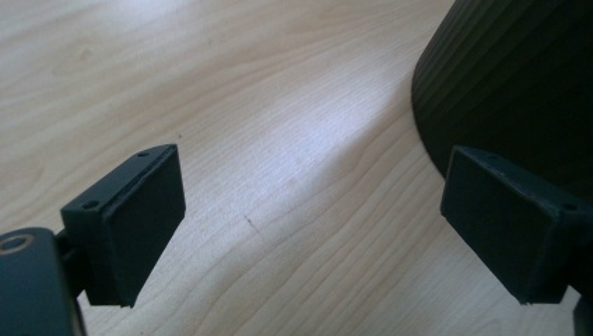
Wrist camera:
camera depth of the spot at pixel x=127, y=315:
0.154 metres
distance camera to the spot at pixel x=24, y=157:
0.176 metres
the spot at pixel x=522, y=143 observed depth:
0.147 metres
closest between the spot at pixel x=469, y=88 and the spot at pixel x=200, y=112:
the spot at pixel x=469, y=88
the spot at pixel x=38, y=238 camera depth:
0.062 metres
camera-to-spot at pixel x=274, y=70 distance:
0.221 metres
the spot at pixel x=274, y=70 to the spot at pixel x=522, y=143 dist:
0.158 metres
